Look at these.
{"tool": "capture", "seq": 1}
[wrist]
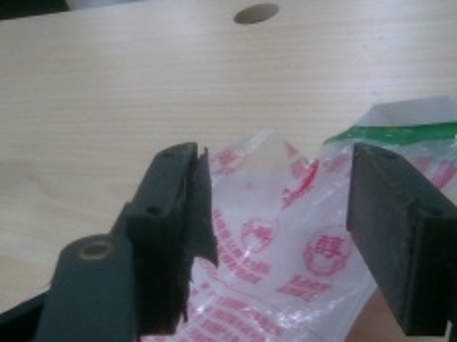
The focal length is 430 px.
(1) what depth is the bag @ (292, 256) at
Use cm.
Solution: 15.9 cm.
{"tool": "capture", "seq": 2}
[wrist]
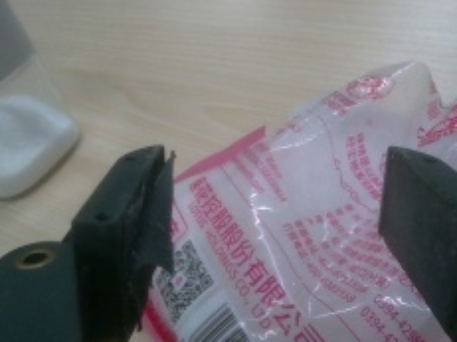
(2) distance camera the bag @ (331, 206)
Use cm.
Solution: 15.5 cm.
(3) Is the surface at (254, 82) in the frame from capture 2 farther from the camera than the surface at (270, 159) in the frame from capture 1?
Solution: Yes.
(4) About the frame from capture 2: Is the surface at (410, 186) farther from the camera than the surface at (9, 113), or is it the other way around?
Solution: The surface at (9, 113).
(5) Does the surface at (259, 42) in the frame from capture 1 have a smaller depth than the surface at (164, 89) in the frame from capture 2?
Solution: No.
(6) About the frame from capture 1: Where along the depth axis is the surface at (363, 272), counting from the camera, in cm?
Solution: 13.8 cm.
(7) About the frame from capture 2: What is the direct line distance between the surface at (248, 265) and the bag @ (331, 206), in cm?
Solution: 4.0 cm.
